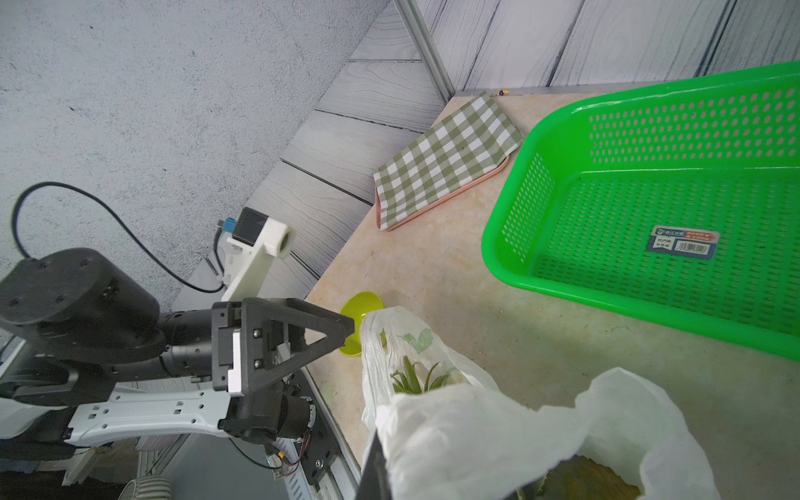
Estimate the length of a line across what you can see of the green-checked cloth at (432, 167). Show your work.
Actual size ≈ 30.8 cm
Edges: (380, 202), (507, 118)
Size in pixels = sqrt((507 - 380)^2 + (202 - 118)^2) = 152 px
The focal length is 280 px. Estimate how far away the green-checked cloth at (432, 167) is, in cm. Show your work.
Depth = focal length * actual size / size in pixels = 280 * 30.8 / 152 = 56.7 cm
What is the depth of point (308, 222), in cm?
68.9
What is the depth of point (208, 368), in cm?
23.6
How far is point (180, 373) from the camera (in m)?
0.240
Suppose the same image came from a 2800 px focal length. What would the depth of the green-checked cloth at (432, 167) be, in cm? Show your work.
Depth = focal length * actual size / size in pixels = 2800 * 30.8 / 152 = 567.4 cm
